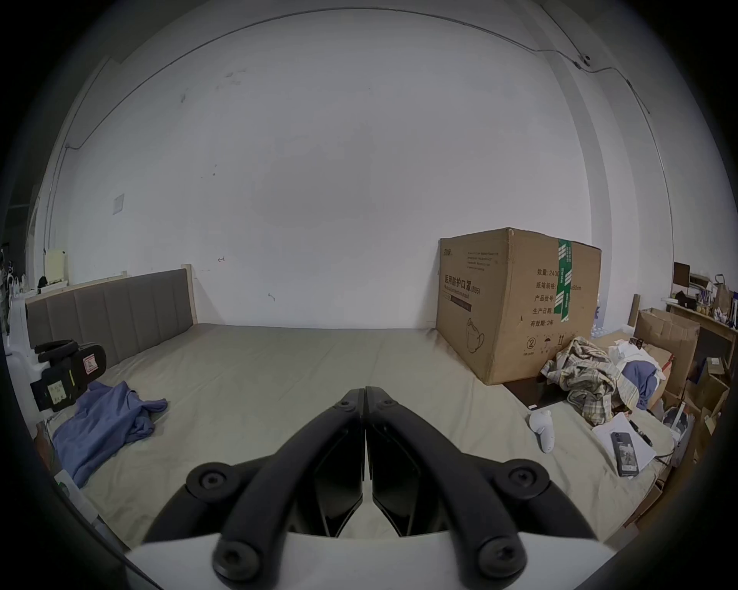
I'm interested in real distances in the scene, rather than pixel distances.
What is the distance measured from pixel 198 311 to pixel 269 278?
59.5 centimetres

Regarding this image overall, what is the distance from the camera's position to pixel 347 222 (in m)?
1.090

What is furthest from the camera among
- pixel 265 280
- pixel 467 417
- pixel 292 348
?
pixel 265 280

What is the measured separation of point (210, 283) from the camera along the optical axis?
1123mm

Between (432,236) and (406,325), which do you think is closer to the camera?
(432,236)

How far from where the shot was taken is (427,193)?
106.2 centimetres

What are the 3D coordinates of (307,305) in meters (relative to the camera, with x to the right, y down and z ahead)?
(-0.339, 0.056, 1.167)

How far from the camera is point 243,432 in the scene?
391 mm

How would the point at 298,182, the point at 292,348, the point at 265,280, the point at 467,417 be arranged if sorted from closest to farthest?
the point at 467,417 < the point at 292,348 < the point at 298,182 < the point at 265,280

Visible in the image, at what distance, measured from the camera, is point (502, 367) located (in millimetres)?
600

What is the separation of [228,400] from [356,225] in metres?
0.958

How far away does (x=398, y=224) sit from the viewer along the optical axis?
1.097 metres

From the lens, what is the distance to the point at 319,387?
2.017ft

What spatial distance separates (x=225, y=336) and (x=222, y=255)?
488 mm

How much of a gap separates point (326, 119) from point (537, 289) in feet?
4.295

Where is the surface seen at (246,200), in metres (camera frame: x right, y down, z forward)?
(-0.699, -0.541, 1.045)

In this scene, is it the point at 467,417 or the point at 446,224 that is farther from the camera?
the point at 446,224

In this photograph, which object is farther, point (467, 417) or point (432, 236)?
point (432, 236)

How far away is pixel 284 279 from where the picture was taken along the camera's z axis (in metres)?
1.138

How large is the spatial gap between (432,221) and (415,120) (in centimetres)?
61.9

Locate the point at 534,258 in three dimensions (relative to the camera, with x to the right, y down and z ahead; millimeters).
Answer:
(500, -112, 532)

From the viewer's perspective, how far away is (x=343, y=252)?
1.121 metres

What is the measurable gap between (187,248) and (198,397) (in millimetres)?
1087
